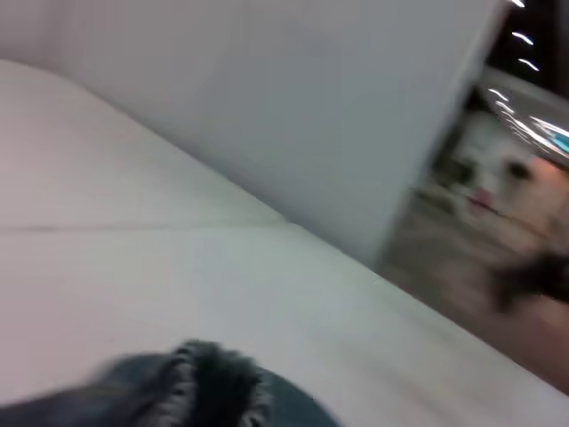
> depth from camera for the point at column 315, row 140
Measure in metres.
0.832
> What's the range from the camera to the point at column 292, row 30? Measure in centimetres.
82.9
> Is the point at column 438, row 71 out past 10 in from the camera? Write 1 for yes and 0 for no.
1
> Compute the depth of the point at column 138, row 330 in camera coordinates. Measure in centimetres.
37.7
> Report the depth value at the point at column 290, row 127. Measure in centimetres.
84.6
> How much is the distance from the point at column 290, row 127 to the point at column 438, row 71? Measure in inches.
9.1
